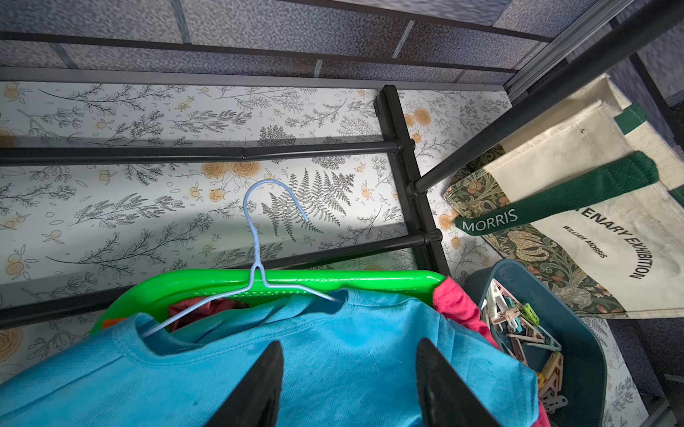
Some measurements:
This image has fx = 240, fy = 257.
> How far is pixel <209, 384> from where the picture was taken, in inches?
Approximately 8 inches.
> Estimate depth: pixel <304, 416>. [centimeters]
Approximately 22 centimeters.
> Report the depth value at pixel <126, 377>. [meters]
Approximately 0.17 meters.
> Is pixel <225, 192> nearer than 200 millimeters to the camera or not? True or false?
False.
